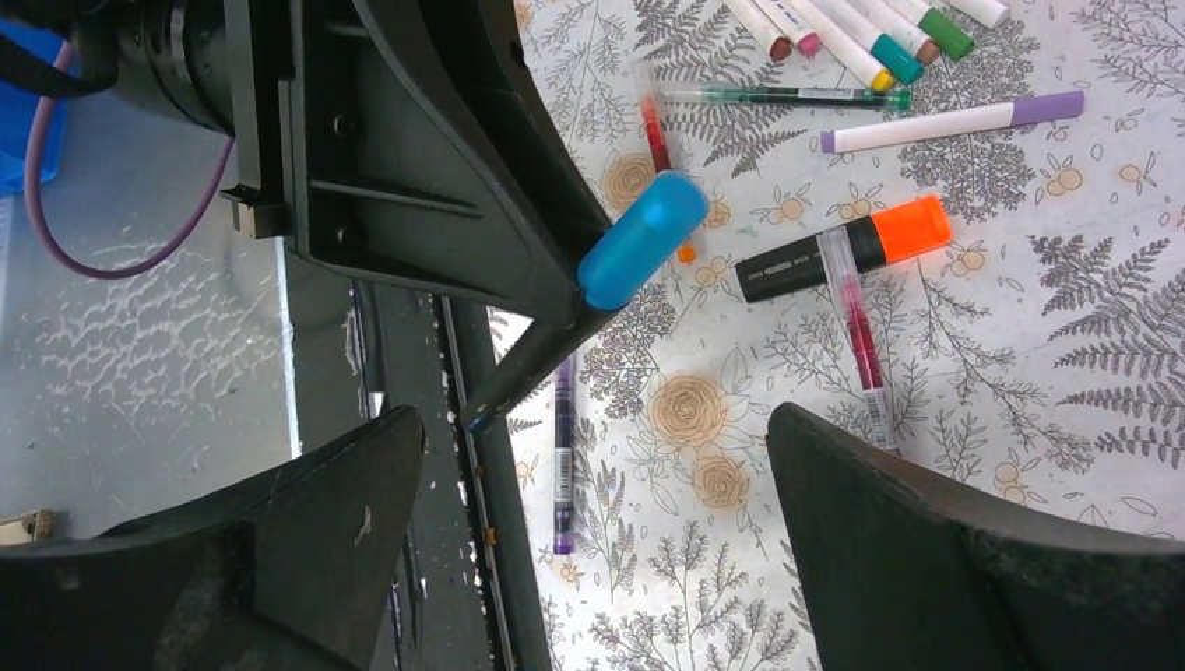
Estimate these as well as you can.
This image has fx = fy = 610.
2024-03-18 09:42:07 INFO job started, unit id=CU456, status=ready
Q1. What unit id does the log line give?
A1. The unit id in the log line is CU456.

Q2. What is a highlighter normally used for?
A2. It is used to mark text in a bright colour so that it stands out.

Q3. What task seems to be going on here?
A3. Picking up or moving pens and markers

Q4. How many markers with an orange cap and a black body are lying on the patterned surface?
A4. Just one

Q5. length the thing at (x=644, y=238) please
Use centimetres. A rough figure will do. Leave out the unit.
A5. 4

